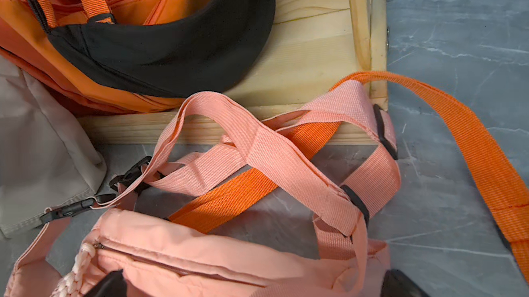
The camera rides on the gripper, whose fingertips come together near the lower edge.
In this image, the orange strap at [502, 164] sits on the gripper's right.
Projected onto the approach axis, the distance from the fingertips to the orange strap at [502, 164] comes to 0.107 meters.
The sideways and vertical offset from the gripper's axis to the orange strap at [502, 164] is 0.183 meters right and 0.021 meters down.
